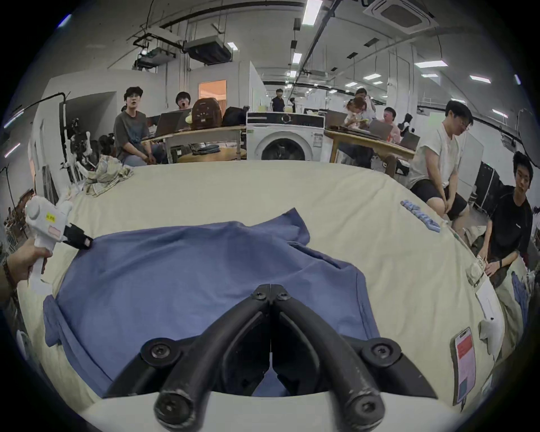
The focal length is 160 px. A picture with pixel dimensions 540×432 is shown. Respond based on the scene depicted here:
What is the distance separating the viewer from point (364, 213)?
0.40 meters

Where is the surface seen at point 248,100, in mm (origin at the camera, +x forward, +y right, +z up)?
(4761, -761, 4170)

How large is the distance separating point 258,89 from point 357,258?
7.50 m

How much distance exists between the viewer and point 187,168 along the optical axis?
729mm

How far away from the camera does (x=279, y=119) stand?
1024 mm

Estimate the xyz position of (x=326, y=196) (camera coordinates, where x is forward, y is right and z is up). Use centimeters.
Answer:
(47.3, 17.7, 6.0)

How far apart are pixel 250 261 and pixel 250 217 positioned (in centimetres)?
14.2

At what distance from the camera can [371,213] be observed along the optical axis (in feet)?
1.32

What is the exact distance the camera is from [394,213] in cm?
41.1

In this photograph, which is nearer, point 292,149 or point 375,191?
point 375,191

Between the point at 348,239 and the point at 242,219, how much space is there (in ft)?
0.80

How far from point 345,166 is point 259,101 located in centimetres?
690.7

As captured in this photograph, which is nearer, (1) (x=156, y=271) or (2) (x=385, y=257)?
(1) (x=156, y=271)

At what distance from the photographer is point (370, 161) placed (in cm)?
175.2

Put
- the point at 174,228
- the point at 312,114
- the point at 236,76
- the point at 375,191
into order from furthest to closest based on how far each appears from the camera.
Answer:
the point at 236,76
the point at 312,114
the point at 375,191
the point at 174,228

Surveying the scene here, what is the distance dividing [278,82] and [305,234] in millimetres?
7989

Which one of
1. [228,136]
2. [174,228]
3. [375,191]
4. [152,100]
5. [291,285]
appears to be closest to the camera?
[291,285]

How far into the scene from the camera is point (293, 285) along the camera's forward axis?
0.664ft

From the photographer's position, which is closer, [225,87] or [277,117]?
[277,117]

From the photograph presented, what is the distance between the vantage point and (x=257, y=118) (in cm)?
103.3

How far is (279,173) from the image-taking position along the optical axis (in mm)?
644

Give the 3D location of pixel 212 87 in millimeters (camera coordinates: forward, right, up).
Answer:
(4361, -2097, 4691)

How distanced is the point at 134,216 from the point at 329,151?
134.8 centimetres
